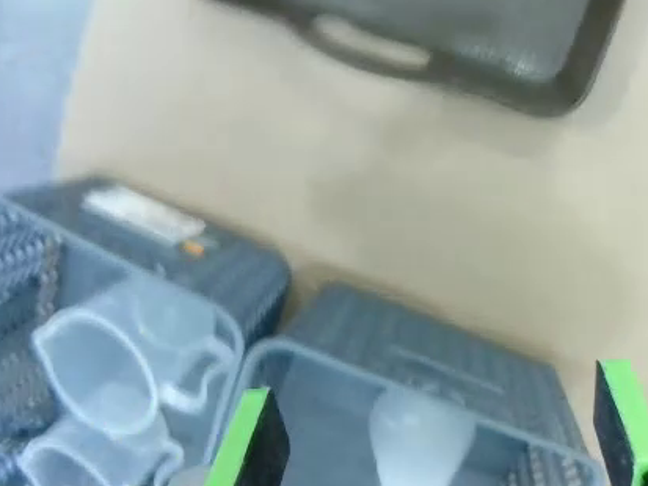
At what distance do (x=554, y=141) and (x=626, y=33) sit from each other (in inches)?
3.62

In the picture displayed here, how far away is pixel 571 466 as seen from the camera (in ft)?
1.076

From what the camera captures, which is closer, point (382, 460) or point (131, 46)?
point (382, 460)

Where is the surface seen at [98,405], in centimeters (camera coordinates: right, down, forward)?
(-17.2, 12.2, 39.7)

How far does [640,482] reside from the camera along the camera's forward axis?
0.089 metres

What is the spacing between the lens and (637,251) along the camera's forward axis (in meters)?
0.366

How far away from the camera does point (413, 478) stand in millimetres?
350

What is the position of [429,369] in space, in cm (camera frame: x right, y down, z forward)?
(6.3, 7.7, 33.7)

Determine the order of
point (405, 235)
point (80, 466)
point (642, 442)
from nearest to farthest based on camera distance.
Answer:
point (642, 442), point (405, 235), point (80, 466)

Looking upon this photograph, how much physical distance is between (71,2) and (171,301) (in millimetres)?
1396

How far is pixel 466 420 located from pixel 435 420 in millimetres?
30

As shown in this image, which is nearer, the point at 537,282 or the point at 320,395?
the point at 537,282

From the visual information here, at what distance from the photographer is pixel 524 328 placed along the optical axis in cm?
40.5

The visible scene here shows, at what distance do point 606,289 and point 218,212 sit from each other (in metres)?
0.299

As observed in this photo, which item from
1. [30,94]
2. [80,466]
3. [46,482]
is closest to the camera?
[46,482]

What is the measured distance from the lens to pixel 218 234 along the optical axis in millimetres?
428

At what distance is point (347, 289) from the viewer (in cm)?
41.9

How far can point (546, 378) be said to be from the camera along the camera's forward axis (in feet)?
1.260

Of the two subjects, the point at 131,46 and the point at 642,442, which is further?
the point at 131,46

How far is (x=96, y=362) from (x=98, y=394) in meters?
0.026

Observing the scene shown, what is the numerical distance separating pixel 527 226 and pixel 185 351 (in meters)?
0.259

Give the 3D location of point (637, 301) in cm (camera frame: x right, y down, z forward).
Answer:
(23.1, 4.5, 37.6)

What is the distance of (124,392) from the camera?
0.424 m
